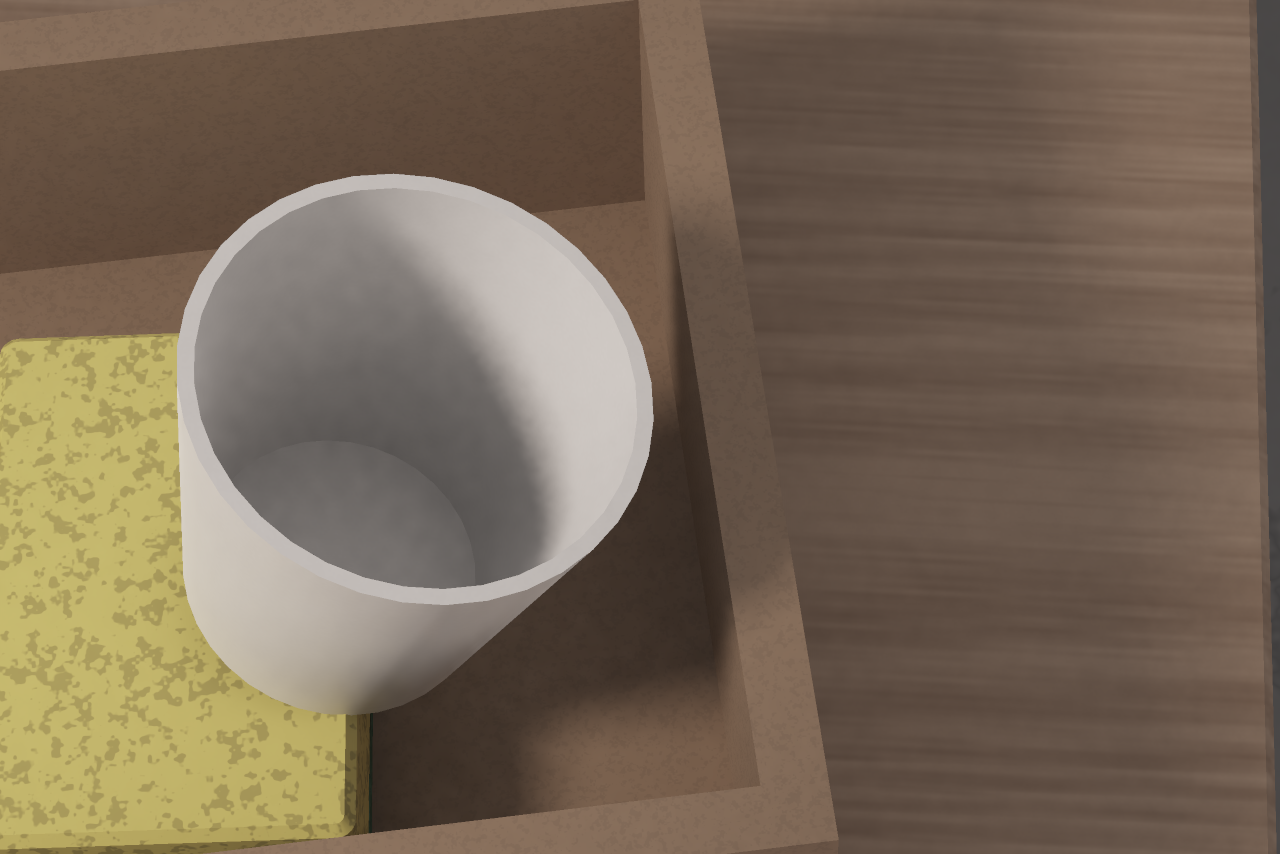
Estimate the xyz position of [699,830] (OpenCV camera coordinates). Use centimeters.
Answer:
(1.0, 7.1, 63.4)

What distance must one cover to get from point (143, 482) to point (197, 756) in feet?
0.202

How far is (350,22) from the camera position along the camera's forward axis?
726 millimetres

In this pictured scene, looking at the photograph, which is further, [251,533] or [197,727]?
[197,727]

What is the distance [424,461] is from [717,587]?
64 millimetres

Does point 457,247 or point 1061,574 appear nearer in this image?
point 457,247

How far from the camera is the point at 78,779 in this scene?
0.680 m

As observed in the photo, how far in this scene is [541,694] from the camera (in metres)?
0.729

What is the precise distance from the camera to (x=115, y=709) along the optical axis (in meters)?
0.687

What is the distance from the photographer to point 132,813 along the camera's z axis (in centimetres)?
67.6

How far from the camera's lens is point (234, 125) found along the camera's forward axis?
74.7 cm

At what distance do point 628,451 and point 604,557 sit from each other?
0.355 feet

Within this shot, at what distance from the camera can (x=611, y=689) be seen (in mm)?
729

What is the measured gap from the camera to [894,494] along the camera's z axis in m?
0.754

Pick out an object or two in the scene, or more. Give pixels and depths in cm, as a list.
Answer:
- cup [395,434]: 70.5 cm

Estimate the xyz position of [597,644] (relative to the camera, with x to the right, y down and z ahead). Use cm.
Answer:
(-0.9, 4.4, 73.4)

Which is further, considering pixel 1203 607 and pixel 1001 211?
pixel 1001 211

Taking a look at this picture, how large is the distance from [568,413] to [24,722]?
0.121 meters
